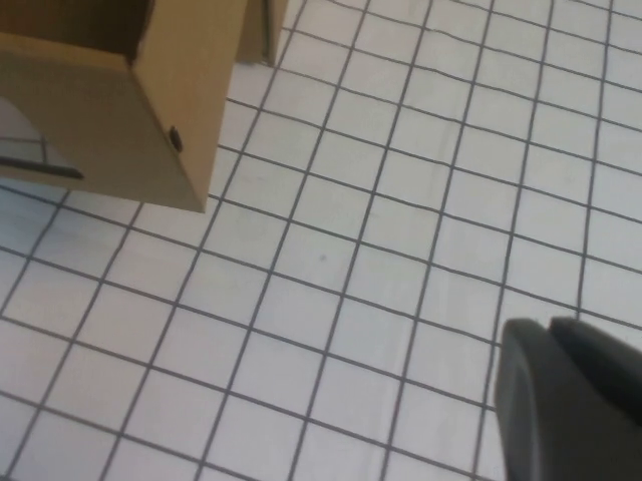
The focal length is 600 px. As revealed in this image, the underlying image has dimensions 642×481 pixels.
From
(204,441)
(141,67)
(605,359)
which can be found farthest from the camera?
(204,441)

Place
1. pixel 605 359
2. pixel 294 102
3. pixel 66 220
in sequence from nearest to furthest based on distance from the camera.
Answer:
pixel 605 359 < pixel 66 220 < pixel 294 102

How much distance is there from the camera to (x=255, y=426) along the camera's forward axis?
0.346 metres

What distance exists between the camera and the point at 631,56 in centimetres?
49.2

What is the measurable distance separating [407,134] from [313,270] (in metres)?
0.130

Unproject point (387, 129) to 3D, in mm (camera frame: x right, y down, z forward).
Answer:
(55, -87, 445)

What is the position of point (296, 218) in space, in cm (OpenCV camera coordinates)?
(-1.1, -1.9, 40.7)

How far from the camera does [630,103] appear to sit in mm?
470

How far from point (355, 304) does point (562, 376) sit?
30.0 centimetres

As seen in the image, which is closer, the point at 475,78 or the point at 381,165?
the point at 381,165

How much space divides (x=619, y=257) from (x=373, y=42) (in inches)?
9.50

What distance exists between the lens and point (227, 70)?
28.1cm

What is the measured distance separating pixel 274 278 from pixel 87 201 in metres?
0.135

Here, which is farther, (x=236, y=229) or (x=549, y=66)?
(x=549, y=66)

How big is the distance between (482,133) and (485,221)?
0.075m

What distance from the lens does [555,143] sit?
0.448 m

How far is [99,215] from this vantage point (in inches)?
15.73

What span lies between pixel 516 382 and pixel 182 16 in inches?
5.94

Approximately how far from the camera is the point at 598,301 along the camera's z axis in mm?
393

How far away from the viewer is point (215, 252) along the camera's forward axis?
0.393 meters

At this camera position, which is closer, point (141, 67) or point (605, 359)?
point (605, 359)

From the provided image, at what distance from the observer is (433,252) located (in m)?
0.402

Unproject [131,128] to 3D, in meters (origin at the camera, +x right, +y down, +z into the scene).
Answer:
(-0.058, -0.038, 0.196)
